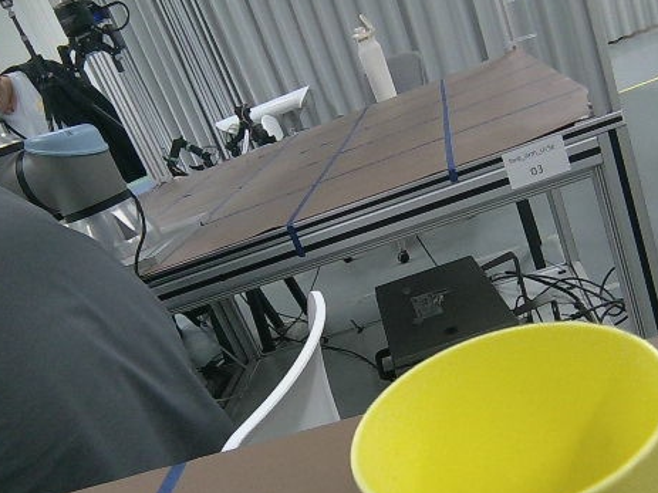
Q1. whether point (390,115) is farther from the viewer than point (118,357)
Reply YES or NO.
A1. YES

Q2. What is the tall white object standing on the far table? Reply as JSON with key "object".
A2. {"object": "bottle"}

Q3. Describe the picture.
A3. A tilted view of a robotics workspace shows a yellow cup up close, a person in dark grey clothing on the left, and a long brown-covered table marked with blue tape behind them.

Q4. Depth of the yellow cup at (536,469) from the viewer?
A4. 18.9 cm

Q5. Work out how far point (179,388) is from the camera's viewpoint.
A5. 77.6 cm

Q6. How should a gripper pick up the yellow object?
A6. Grip it gently by its rim or sides so it isn't squashed or tipped over.

